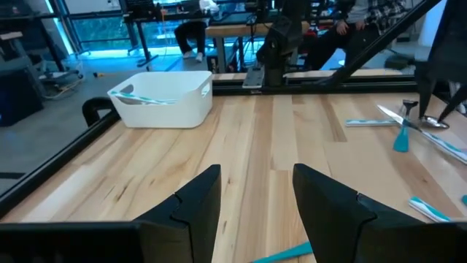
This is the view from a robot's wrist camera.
[request] what's the forward distance to the knife seen at (443, 145) from the fingertips along the approach axis
Give it in cm. Leave out the unit.
[reply] 23.9
[request] what's the forward distance to the teal-and-white striped handle seen at (419, 204) from the fingertips along the approach axis
Give it in cm. Leave out the unit.
[reply] 13.2
[request] Which side of the fingers is the teal-and-white striped handle seen at (419, 204) on, and how far over? Give it in cm.
[reply] right 20.3
[request] Determine if the knife seen at (443, 145) is positioned left of the end effector.
[reply] no
[request] Does pointing the jaws straight at the teal-and-white striped handle seen at (419, 204) require an upward or a downward shift in the gripper camera image?
[reply] down
